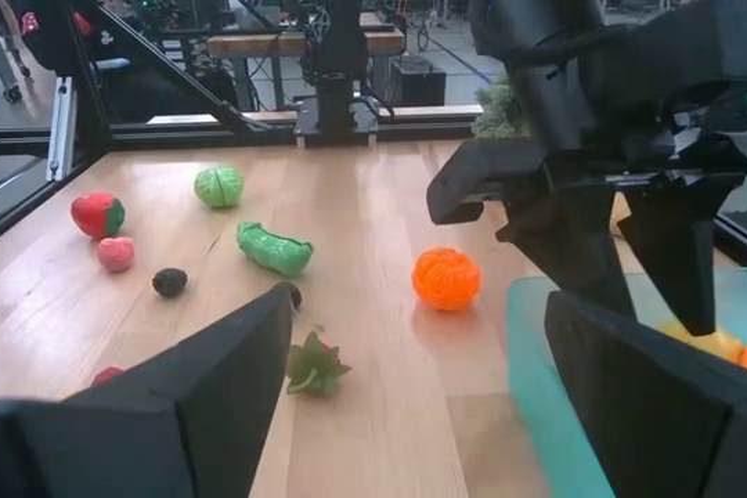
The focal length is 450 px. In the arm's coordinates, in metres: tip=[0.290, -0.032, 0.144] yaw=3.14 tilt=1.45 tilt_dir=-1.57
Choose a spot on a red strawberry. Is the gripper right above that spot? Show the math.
Red strawberry: at (96, 208)
Where the gripper would land: below the image
Gap right in the image ≈ -0.284 m
Gap up in the image ≈ 0.314 m
Image right, in the arm's axes = (cos(yaw), sin(yaw)) = (cos(3.14), sin(3.14)) = (-1.000, 0.002)
Image up, in the arm's axes = (-sin(yaw), cos(yaw)) = (-0.002, -1.000)
Move = gap right × image right + gap up × image up = -0.284 × (-1.000, 0.002) + 0.314 × (-0.002, -1.000) = (0.283, -0.315) m
Target = tip + move = (0.290, -0.032) + (0.283, -0.315) = (0.573, -0.347) m
Distance to move = √(0.283² + (-0.315)²) = 0.423 m
Lined up (within 0.02 m)? 0.423 ≥ 0.02, so no
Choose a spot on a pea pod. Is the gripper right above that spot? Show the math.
Pea pod: at (281, 253)
Where the gripper would land: below the image
Gap right in the image ≈ -0.091 m
Gap up in the image ≈ 0.245 m
Image right, in the arm's axes = (cos(yaw), sin(yaw)) = (cos(3.14), sin(3.14)) = (-1.000, 0.002)
Image up, in the arm's axes = (-sin(yaw), cos(yaw)) = (-0.002, -1.000)
Move = gap right × image right + gap up × image up = -0.091 × (-1.000, 0.002) + 0.245 × (-0.002, -1.000) = (0.091, -0.245) m
Target = tip + move = (0.290, -0.032) + (0.091, -0.245) = (0.381, -0.277) m
Distance to move = √(0.091² + (-0.245)²) = 0.261 m
Lined up (within 0.02 m)? 0.261 ≥ 0.02, so no
